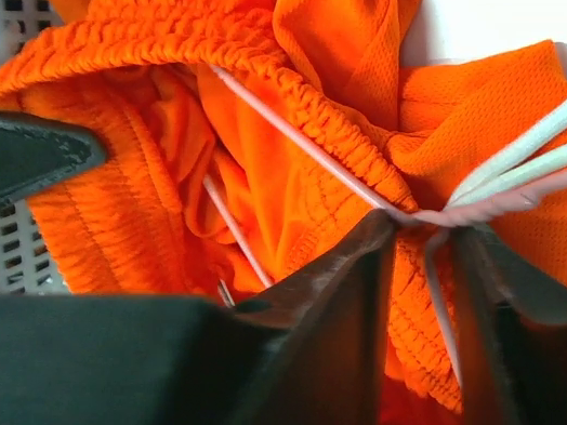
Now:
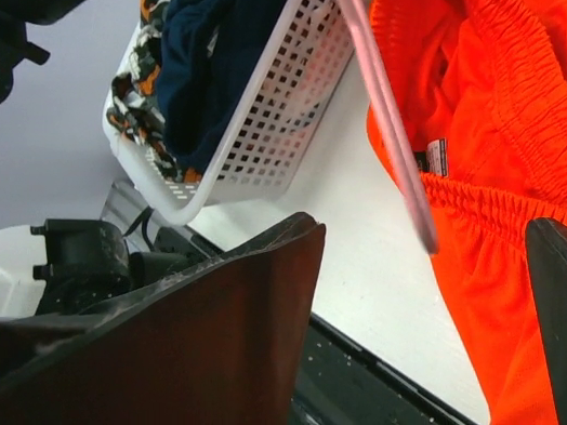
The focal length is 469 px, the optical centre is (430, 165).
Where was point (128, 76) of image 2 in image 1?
out of view
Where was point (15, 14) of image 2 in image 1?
moved
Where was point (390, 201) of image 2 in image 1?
hidden
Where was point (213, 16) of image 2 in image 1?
out of view
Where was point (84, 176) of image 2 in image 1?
out of view
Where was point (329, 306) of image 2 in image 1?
hidden
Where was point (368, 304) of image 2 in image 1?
hidden
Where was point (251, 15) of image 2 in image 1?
out of view
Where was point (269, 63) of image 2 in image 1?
out of view
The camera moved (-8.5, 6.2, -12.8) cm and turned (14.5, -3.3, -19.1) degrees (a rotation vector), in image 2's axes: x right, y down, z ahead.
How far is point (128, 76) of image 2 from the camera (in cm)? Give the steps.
Match in image 1: out of view, so can't triangulate
Estimated depth ≈ 45.5 cm
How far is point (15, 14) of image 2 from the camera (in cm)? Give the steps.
Match in image 1: it moved, so can't triangulate
Estimated depth ≈ 26.6 cm
